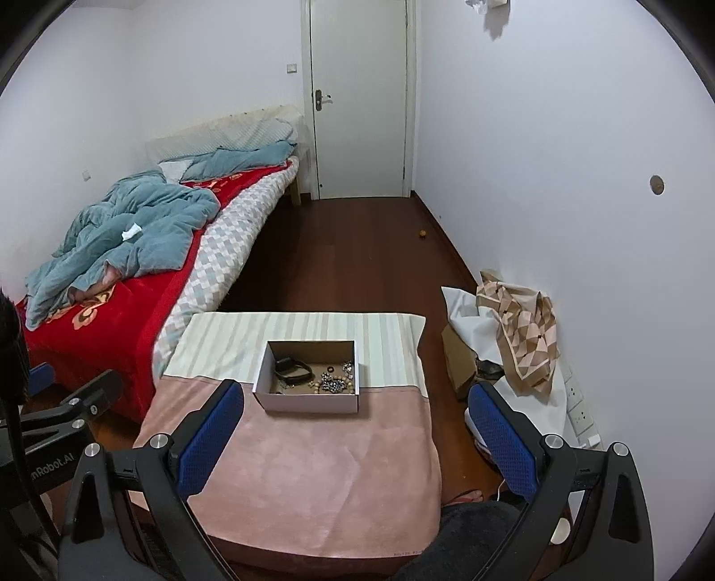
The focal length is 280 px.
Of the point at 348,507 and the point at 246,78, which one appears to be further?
the point at 246,78

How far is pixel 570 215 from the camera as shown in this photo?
0.61 meters

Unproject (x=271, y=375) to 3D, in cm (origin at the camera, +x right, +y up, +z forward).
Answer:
(-16.9, -14.5, 52.8)

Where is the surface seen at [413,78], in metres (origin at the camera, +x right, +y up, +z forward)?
(0.493, 1.902, 1.715)

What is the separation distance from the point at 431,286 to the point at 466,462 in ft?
3.18

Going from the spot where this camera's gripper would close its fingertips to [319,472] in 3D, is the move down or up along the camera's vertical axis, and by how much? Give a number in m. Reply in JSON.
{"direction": "down", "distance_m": 0.246}

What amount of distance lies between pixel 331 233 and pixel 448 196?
2.833 feet

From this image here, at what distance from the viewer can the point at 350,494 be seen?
0.37 metres

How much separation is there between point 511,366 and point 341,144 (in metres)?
2.19

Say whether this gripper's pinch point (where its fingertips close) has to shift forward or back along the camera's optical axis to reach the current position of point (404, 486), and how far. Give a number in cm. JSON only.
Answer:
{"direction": "forward", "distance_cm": 24.6}

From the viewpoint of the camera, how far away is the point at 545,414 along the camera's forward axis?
65.9 centimetres

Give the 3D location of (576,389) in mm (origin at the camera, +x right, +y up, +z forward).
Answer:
(677, -263, 609)

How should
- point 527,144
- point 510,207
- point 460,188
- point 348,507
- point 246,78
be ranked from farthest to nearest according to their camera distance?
point 246,78
point 460,188
point 510,207
point 527,144
point 348,507

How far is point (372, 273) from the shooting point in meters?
1.58

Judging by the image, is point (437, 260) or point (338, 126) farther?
point (338, 126)

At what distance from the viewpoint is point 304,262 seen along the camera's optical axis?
1.67 meters

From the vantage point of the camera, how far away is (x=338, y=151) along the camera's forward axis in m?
2.18

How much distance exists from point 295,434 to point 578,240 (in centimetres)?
88.7

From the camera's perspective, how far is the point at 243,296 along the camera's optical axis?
1430mm

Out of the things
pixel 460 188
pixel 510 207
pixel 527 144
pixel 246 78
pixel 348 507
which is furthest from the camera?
pixel 246 78

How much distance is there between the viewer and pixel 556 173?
0.63 meters

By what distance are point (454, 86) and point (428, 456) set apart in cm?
179.1

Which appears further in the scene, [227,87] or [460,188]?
[227,87]

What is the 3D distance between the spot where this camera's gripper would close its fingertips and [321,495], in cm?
36.6

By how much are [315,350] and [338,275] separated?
106.1 cm

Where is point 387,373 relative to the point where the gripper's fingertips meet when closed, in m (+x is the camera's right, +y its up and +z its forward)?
(0.065, -0.107, 0.420)

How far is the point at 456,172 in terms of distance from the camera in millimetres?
1445
